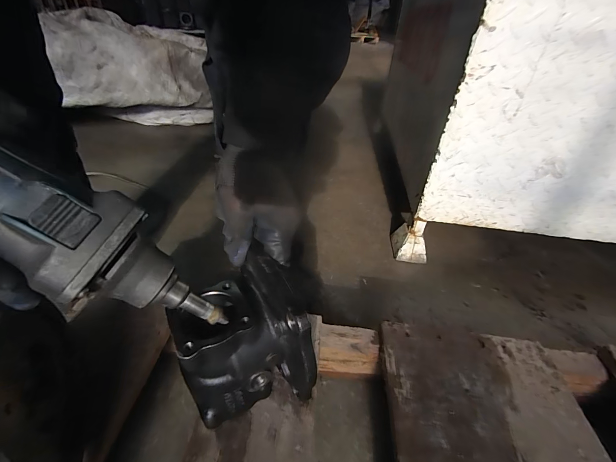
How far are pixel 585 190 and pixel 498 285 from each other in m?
0.246

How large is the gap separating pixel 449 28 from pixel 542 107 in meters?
0.282

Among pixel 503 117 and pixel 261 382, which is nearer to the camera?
pixel 261 382

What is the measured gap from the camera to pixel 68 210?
0.517 ft

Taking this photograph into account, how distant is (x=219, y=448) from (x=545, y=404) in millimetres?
370

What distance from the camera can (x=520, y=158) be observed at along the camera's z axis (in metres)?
0.566

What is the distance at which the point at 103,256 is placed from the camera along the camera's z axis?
163mm

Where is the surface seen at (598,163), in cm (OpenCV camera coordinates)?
(53.0, -12.3, 55.4)

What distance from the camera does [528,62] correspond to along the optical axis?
0.485 meters

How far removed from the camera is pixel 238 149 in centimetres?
27.5

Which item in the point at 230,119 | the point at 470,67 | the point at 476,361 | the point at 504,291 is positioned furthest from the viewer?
the point at 504,291

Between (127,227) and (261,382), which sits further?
(261,382)

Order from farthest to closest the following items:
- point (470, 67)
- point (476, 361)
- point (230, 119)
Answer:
point (470, 67)
point (476, 361)
point (230, 119)

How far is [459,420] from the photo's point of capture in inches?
13.13

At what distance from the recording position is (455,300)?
0.626m

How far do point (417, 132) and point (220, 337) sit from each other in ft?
2.257

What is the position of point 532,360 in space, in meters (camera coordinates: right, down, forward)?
(0.296, 0.170, 0.399)

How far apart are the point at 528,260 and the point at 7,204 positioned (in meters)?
0.925

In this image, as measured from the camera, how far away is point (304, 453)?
29.9 cm

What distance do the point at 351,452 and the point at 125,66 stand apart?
146.5cm

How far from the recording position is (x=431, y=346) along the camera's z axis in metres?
0.407

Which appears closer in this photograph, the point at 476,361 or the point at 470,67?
the point at 476,361

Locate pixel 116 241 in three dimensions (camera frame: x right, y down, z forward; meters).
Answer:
(-0.106, 0.005, 0.168)
